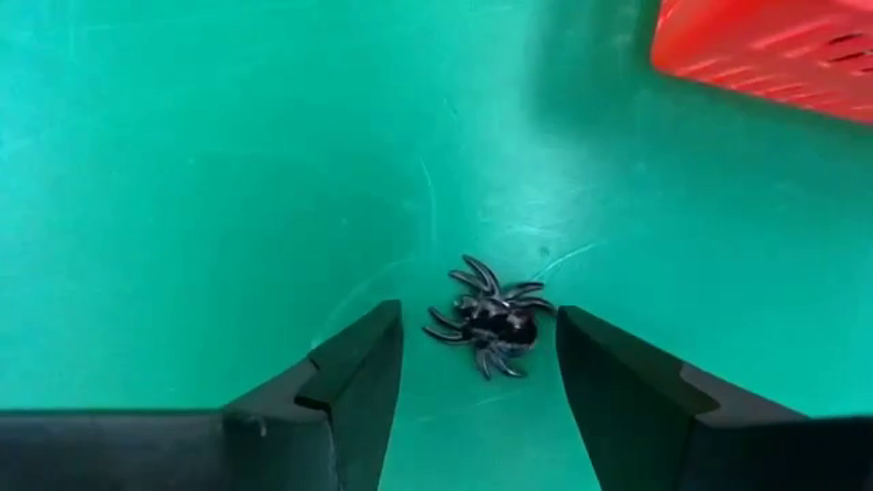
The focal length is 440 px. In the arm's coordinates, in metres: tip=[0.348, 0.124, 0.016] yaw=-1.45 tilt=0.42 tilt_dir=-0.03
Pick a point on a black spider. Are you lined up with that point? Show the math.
Black spider: pixel (487, 323)
Going straight down, the gripper lands at: (485, 322)
Offset right in the picture ≈ 0.000 m
Offset up in the picture ≈ 0.000 m
Picture right, in the arm's axes = (cos(yaw), sin(yaw)) = (cos(-1.45), sin(-1.45)) = (0.121, -0.993)
Picture up, in the arm's axes = (-sin(yaw), cos(yaw)) = (0.993, 0.121)
Move = offset right × picture right + offset up × picture up = 0.000 × (0.121, -0.993) + 0.000 × (0.993, 0.121) = (0.000, 0.000) m
Target = tip + move = (0.348, 0.124) + (0.000, 0.000) = (0.348, 0.124) m
Length of the move = √(0.000² + 0.000²) = 0.000 m
Lined up (within 0.02 m)? 0.000 < 0.02, so yes
